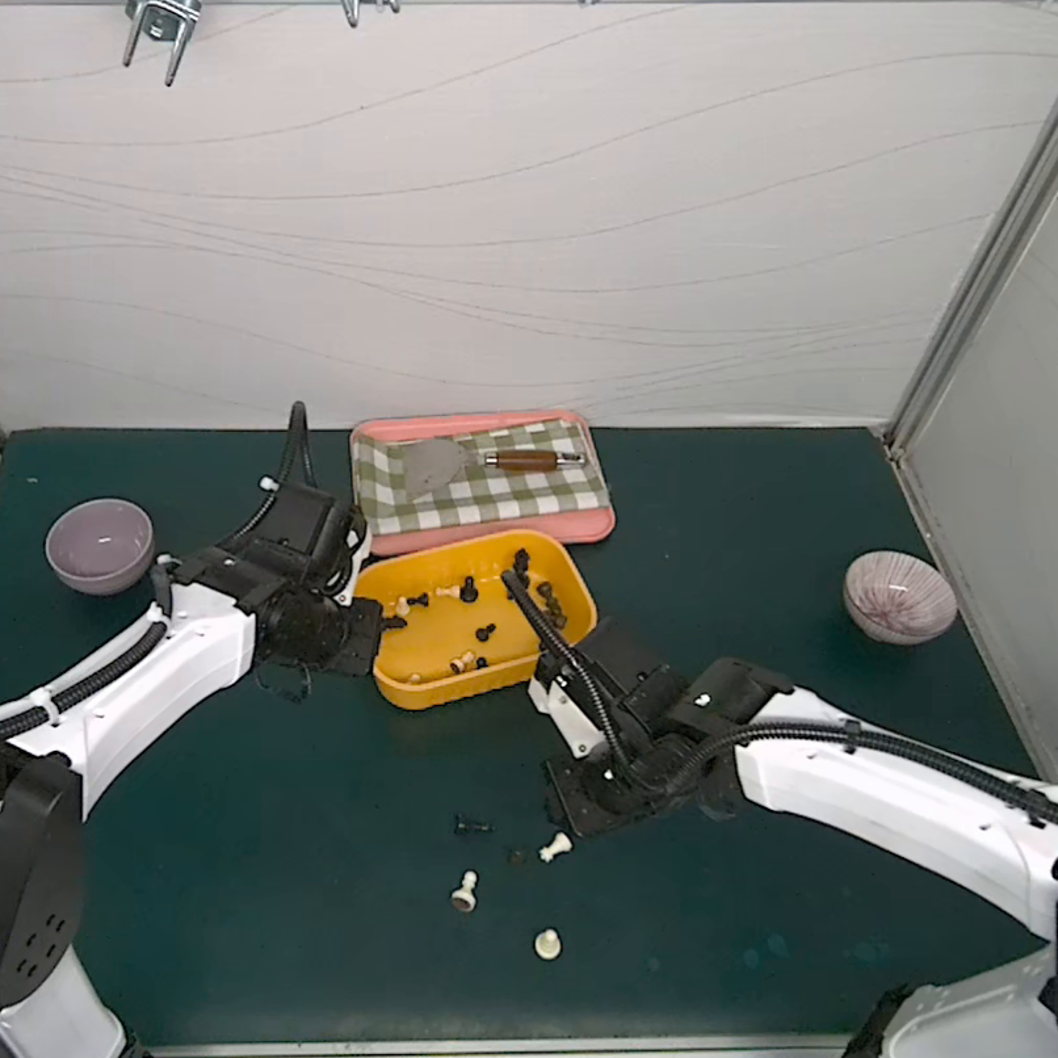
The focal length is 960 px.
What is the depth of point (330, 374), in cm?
119.3
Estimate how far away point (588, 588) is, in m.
1.010
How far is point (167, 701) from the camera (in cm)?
56.2
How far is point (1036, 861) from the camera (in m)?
0.457
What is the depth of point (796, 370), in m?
1.217
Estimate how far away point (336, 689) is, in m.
0.800
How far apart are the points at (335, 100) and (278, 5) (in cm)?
9.8
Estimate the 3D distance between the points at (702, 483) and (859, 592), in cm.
22.5
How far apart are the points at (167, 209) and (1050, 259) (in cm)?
93.5
